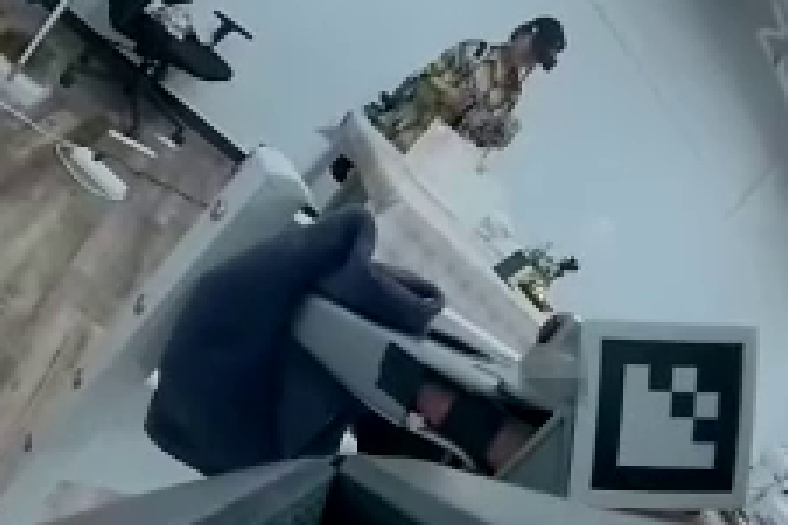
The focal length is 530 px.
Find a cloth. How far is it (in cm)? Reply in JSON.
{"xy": [243, 397], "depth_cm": 24.7}
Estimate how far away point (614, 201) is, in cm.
321.0
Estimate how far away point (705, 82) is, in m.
2.979
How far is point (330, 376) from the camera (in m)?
0.239
